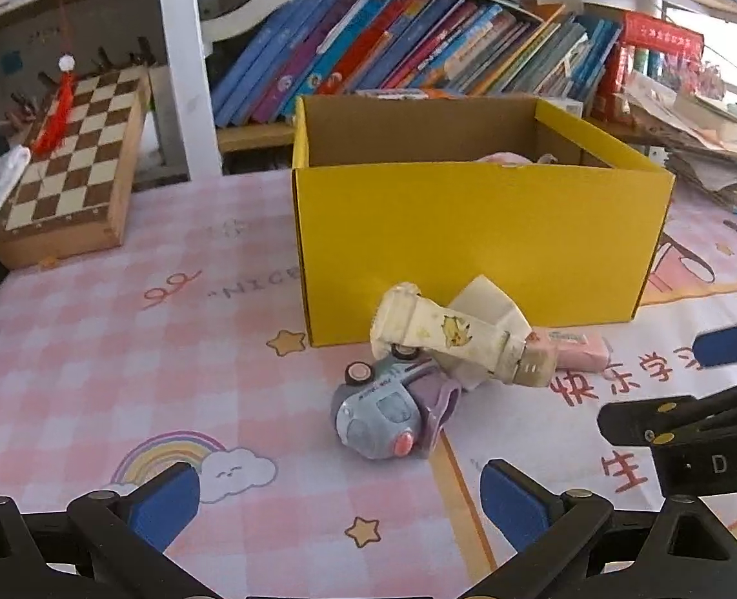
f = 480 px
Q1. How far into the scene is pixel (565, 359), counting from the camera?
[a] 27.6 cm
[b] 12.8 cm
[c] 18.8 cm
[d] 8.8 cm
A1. a

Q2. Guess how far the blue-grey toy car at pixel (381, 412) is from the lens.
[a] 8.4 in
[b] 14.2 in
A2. a

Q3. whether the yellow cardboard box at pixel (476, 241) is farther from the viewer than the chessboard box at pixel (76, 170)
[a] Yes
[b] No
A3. b

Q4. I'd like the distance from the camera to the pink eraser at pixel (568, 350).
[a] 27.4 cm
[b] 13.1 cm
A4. a

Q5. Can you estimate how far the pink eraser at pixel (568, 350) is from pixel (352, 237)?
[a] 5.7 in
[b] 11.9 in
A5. a

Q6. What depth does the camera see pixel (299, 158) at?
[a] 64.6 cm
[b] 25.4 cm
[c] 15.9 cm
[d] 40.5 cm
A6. b

